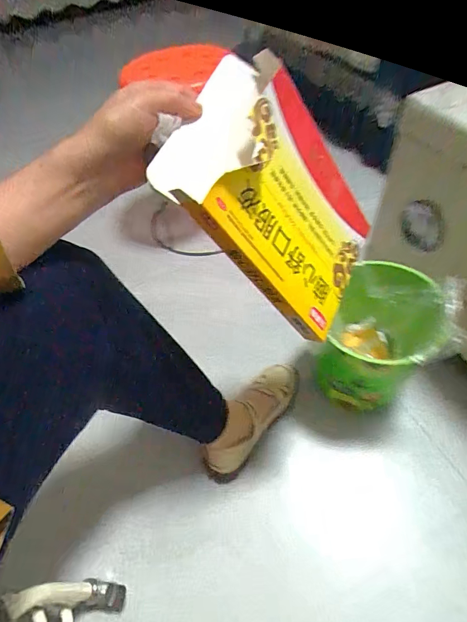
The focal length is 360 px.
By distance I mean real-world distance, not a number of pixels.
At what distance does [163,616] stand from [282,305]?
51.7 cm

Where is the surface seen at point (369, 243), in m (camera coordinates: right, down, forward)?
(0.315, -0.157, 0.830)

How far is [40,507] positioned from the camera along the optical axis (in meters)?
0.63

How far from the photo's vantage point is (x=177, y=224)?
1107mm

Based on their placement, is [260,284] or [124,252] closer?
[260,284]

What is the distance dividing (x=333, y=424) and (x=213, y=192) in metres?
0.54

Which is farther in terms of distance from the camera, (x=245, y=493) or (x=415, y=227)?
(x=415, y=227)

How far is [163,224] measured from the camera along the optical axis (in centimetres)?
114.3

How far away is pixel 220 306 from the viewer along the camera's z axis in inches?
36.23

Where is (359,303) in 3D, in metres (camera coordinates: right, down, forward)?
(0.248, -0.015, 0.706)

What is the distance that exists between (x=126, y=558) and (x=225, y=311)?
1.785 feet

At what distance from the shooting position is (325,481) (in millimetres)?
638

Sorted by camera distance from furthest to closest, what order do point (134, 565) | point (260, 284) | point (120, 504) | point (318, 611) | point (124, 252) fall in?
point (124, 252), point (120, 504), point (134, 565), point (318, 611), point (260, 284)

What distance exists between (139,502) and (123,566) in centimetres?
9.3

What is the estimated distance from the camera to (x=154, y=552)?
0.59 m

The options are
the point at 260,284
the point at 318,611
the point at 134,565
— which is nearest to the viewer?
the point at 260,284

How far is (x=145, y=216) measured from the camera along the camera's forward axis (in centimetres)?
117.1

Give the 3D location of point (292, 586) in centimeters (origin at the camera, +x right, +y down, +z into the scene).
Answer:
(9.1, 42.4, 55.0)

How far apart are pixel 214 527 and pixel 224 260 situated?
648 mm

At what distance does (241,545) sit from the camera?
0.59 metres

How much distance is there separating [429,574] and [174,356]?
1.669 feet

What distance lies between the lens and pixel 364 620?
51.6cm
